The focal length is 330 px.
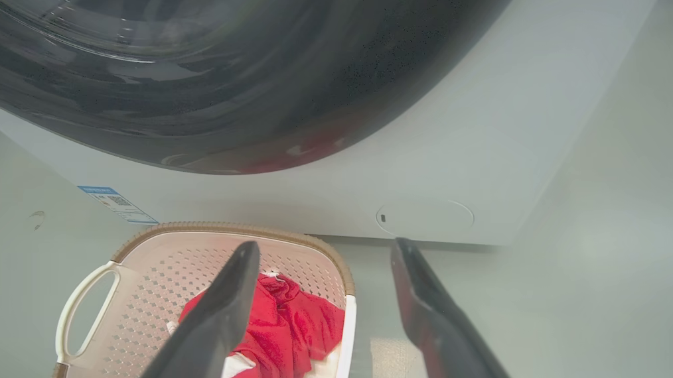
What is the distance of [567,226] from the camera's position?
409mm

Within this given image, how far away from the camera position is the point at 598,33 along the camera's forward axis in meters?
0.177

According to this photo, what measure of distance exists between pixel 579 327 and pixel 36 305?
77.5 centimetres

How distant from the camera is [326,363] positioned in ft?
1.158

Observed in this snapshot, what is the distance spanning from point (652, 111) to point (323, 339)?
20.89 inches

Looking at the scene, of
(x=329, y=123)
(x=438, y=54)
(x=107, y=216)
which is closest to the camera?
(x=438, y=54)

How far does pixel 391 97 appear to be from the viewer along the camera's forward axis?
18.2 cm

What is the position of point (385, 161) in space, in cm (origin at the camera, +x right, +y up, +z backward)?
(4.3, 2.4, -29.6)

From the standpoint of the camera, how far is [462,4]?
5.35 inches

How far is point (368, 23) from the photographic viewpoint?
0.517 feet

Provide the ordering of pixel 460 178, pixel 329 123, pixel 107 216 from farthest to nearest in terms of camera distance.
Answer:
pixel 107 216 → pixel 460 178 → pixel 329 123

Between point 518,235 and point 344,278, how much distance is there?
0.854 ft

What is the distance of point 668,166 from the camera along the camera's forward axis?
15.97 inches

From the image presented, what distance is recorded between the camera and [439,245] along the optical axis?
453 millimetres

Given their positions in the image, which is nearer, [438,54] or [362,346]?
[438,54]

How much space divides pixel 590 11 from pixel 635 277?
32.6 cm

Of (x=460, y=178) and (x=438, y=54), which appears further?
(x=460, y=178)

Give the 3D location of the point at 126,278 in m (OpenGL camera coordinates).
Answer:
(-0.241, -0.102, -0.353)

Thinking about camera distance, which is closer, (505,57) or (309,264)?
(505,57)

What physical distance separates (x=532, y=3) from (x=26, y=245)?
2.642 ft

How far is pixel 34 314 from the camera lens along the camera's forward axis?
1.576ft

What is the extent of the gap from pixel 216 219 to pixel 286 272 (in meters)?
0.132

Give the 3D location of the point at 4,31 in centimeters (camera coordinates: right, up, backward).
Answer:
(-23.3, 11.2, -21.8)
